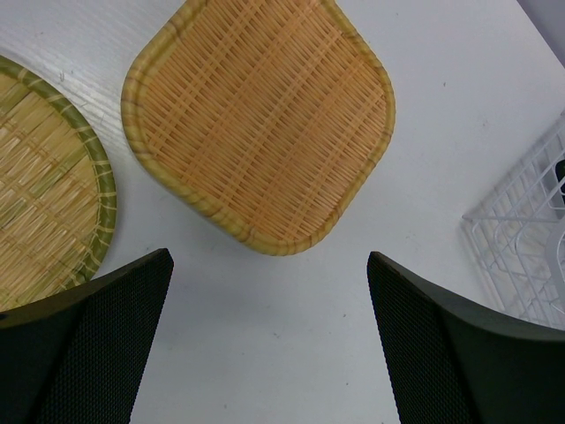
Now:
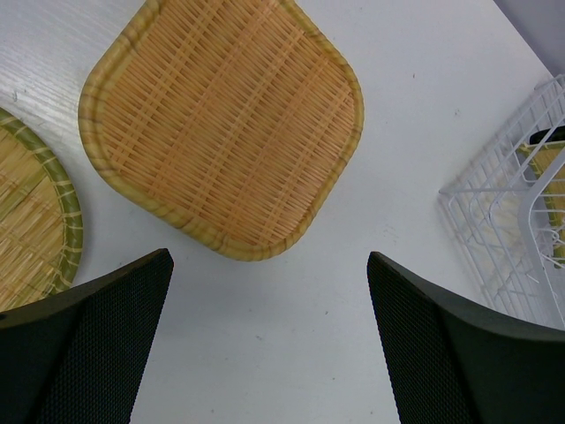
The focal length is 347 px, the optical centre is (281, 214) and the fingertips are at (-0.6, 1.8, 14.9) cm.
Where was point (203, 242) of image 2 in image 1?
[231, 232]
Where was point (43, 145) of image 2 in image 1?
[86, 124]
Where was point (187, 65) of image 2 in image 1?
[227, 57]
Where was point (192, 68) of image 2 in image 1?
[231, 60]
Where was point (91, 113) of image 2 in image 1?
[134, 96]
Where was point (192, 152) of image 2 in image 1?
[226, 143]
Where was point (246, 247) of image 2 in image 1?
[272, 241]
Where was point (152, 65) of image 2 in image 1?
[194, 54]
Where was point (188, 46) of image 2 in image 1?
[230, 39]
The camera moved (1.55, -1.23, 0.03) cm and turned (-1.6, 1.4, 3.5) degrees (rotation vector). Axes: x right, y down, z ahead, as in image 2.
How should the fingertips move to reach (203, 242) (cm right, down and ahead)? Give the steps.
In image 1: (231, 232)
Lens distortion: small
Without the rotation = (231, 232) rotated by (1.6, -1.4, -3.5) degrees = (223, 226)
Shift in x = 223 - 203 = 20 px
Pixels from centre = 223 - 281 = -58 px
Depth = (focal length * move right - pixels from centre * move ahead) / shift = (347 * 1.55 - (-58) * 0.03) / 20 = (537.85 - (-1.74)) / 20 = 539.59 / 20 = 27.0 cm
Right of the camera = (x - centre x) * depth / focal length = (203 - 281) * 27.0 / 347 = -6.1 cm
Down from the camera = (y - centre y) * depth / focal length = (242 - 214) * 27.0 / 347 = 2.2 cm
Offset = (right, down, depth) - fingertips = (-6.1, 2.2, 27.0) - (-0.6, 1.8, 14.9) = (-5.5, 0.4, 12.1) cm
Would closing now pinch that exact spot? no
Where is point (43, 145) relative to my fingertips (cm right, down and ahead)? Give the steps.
In image 1: (86, 124)
Lens distortion: small
Without the rotation = (86, 124) rotated by (1.6, -1.4, -3.5) degrees = (68, 125)
Shift in x = 68 - 43 = 25 px
Pixels from centre = 68 - 281 = -213 px
Depth = (focal length * move right - pixels from centre * move ahead) / shift = (347 * 1.55 - (-213) * 0.03) / 25 = (537.85 - (-6.39)) / 25 = 544.24 / 25 = 21.8 cm
Right of the camera ≈ -15.2 cm
Down from the camera ≈ -4.4 cm
Offset = (right, down, depth) - fingertips = (-15.2, -4.4, 21.8) - (-0.6, 1.8, 14.9) = (-14.6, -6.2, 6.9) cm
Would closing now pinch that exact spot? no
